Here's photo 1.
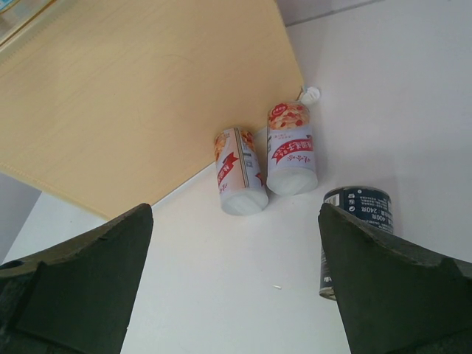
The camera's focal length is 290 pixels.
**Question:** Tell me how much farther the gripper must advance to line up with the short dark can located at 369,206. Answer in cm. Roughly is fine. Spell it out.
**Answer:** eight centimetres

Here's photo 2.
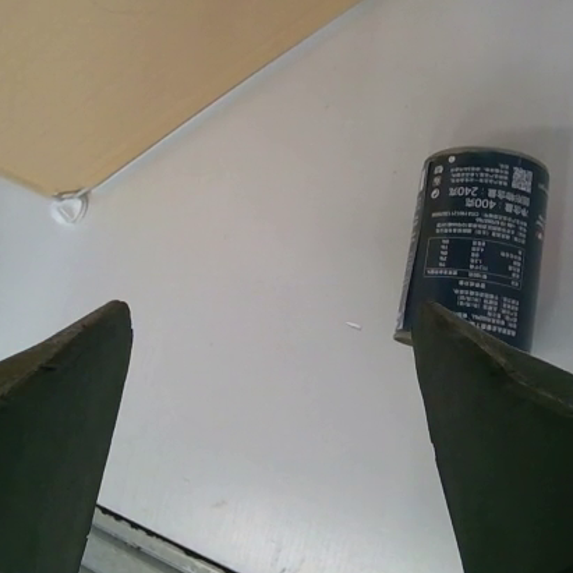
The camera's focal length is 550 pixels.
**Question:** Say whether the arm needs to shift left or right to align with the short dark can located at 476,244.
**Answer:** right

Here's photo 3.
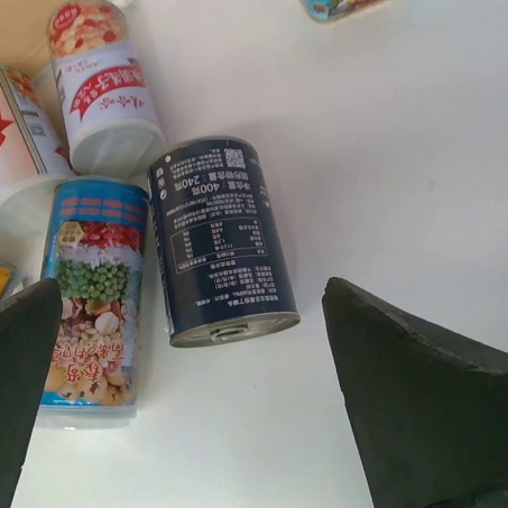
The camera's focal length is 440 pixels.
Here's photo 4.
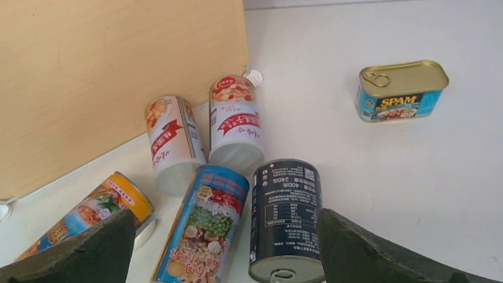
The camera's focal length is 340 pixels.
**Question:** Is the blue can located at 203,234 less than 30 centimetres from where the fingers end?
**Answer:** yes

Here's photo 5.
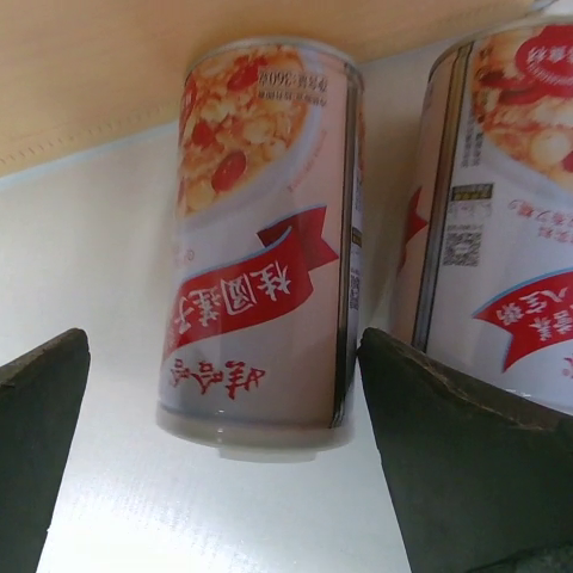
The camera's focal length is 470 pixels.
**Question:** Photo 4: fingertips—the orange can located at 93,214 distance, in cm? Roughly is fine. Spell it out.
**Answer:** twenty-four centimetres

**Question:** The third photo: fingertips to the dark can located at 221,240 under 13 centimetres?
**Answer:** yes

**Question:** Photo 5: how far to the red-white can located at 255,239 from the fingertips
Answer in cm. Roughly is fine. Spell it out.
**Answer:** four centimetres

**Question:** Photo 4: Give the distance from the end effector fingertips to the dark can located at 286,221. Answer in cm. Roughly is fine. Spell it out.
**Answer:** sixteen centimetres

